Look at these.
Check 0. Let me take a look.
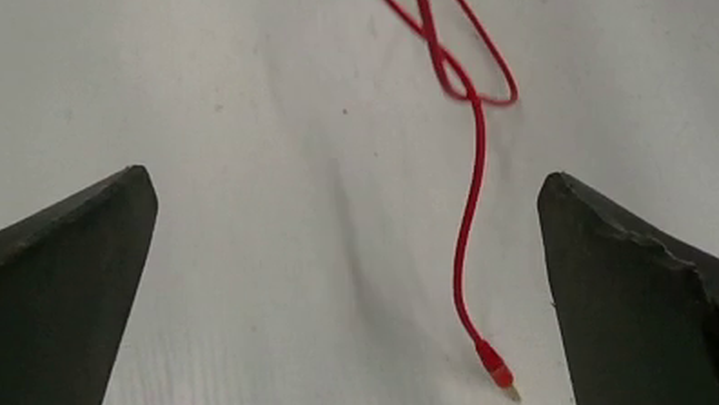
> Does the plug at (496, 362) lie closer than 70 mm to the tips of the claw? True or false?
False
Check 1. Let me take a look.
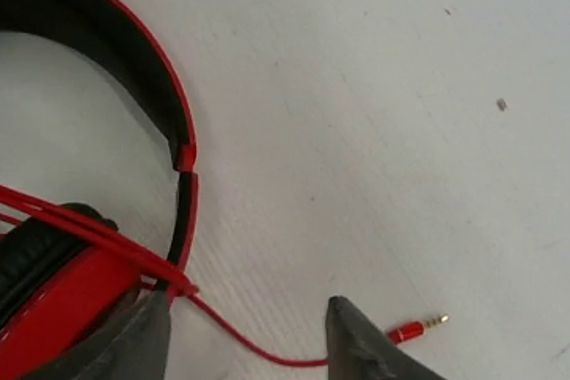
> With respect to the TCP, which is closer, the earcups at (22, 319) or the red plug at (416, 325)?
The earcups
